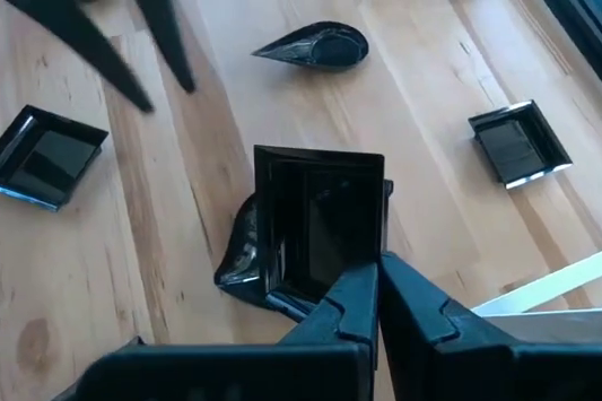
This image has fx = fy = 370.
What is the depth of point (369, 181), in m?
0.113
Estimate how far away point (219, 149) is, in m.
0.273
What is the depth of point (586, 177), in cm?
29.4
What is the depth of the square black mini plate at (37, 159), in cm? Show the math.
True size: about 6.2 cm
Opposite edges: (24, 199), (54, 114)
Size in the image = sqrt((54 - 24)^2 + (199 - 114)^2) = 90 px
Depth = focal length * true size / size in the image = 370 * 6.2 / 90 = 25.5 cm
